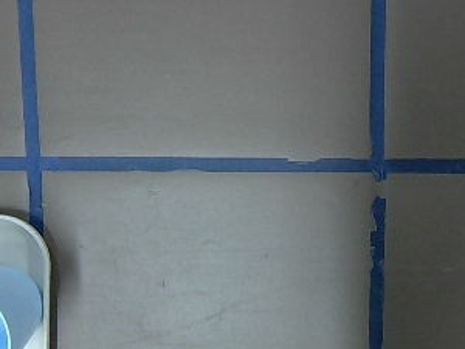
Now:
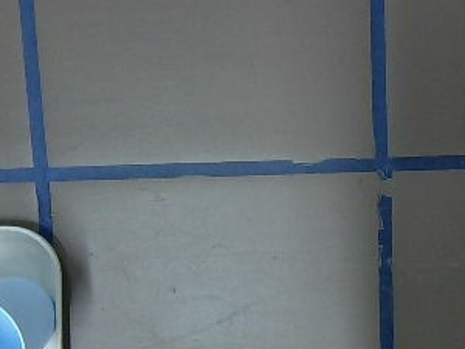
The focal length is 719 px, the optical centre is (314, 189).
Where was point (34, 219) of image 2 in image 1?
[25, 208]
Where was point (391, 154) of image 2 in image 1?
[387, 155]
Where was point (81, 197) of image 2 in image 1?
[73, 188]
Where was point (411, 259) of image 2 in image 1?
[403, 262]
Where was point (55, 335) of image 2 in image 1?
[41, 326]
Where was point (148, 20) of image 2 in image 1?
[146, 12]
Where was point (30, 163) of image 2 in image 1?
[22, 152]
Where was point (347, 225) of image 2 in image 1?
[340, 226]
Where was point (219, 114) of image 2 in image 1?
[215, 109]
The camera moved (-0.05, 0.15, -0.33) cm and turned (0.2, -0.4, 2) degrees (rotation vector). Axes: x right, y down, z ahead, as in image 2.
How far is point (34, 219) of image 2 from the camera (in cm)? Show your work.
Match in image 1: (25, 208)
Lens distortion: small
Corrected for the turn = (25, 208) rotated by (-0.2, 0.4, -2) degrees = (32, 220)
Shift in x = 32 - 34 = -2 px, too small to triangulate
Depth by eye ≈ 50.6 cm
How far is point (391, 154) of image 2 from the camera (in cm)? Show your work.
Match in image 1: (387, 155)
Lens distortion: small
Corrected for the turn = (387, 155) rotated by (-0.2, 0.4, -2) degrees = (391, 155)
Shift in y = 155 - 154 = 1 px, too small to triangulate
Depth by eye ≈ 50.1 cm
